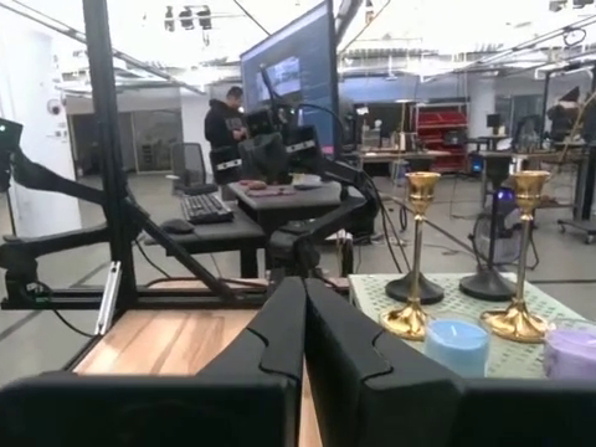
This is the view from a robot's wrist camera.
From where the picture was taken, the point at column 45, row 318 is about 237.8 cm away.
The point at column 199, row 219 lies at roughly 125.1 cm from the camera.
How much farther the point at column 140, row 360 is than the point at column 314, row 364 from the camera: 54.4 cm.
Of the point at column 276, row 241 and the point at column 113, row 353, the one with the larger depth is the point at column 276, row 241.
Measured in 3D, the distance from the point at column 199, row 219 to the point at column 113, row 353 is 64.6 cm.
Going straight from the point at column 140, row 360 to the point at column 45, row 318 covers 223.2 cm.
